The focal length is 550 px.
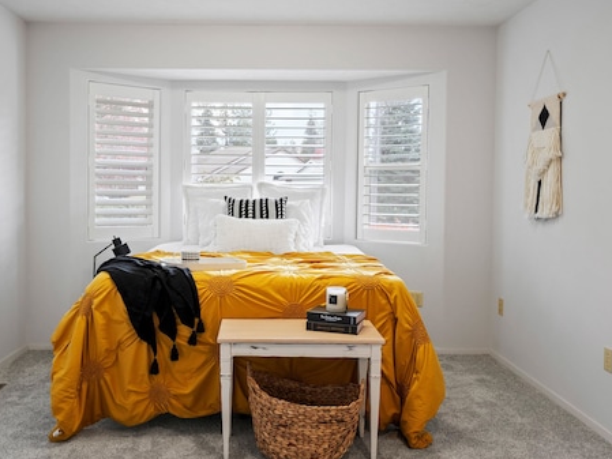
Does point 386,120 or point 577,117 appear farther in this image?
point 386,120

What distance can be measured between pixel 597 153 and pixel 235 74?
8.34 feet

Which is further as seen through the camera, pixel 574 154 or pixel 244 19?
pixel 244 19

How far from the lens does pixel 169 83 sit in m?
4.38

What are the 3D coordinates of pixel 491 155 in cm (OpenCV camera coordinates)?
(135, -55, 419)

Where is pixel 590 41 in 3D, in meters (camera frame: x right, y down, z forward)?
(1.47, -0.98, 2.98)

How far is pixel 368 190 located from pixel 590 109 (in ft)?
6.02

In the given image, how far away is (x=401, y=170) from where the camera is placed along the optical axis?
436 centimetres

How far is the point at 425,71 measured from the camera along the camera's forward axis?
4148 mm

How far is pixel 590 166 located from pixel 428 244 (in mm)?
1463

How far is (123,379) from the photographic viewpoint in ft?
8.44

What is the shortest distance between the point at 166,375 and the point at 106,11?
2499 mm

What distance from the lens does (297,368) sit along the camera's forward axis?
2.76 m

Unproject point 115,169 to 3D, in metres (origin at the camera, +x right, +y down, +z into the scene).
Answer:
(-1.48, -0.46, 4.14)

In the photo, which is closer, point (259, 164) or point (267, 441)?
point (267, 441)

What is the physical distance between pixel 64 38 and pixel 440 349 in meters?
3.61

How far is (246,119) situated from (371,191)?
1182mm

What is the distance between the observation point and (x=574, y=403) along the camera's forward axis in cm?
311

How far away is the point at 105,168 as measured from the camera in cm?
411

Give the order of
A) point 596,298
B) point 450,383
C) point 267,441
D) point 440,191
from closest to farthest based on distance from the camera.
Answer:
point 267,441 < point 596,298 < point 450,383 < point 440,191

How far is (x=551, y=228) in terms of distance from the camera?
3366 millimetres

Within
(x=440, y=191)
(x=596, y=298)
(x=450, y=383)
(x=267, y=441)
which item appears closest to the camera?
(x=267, y=441)

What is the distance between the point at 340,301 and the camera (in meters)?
2.48
